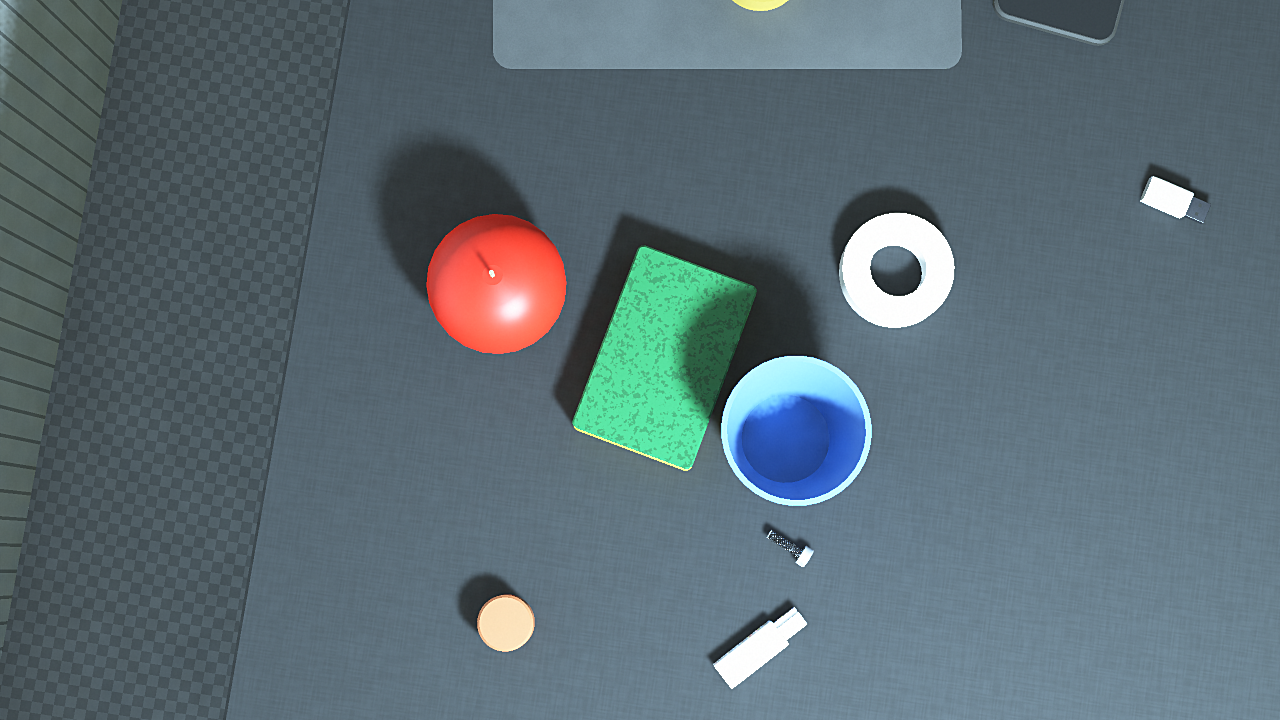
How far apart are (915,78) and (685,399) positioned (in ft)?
0.763

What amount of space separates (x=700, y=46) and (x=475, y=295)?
0.688ft

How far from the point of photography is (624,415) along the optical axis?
1.129 meters

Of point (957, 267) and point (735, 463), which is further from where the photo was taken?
point (957, 267)

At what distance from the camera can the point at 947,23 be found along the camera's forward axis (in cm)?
117.7

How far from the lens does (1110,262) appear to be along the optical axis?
1.165m

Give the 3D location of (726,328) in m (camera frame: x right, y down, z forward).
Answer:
(0.048, -0.018, 1.134)

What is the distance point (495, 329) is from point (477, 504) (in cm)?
11.2

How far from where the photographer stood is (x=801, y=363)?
108.3 centimetres

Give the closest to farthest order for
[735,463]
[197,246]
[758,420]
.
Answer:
[735,463]
[758,420]
[197,246]

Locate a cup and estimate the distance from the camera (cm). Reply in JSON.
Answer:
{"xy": [796, 430], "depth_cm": 115.0}

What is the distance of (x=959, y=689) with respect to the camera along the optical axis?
114.0cm

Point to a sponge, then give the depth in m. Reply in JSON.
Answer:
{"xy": [664, 357], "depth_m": 1.133}

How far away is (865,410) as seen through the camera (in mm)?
1077

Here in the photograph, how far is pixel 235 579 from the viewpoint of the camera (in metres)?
1.795

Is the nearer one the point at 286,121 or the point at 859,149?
the point at 859,149

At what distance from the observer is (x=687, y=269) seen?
3.732 feet

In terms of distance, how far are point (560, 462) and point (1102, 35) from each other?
0.397m

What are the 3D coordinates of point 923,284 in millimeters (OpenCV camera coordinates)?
(160, -43, 1143)
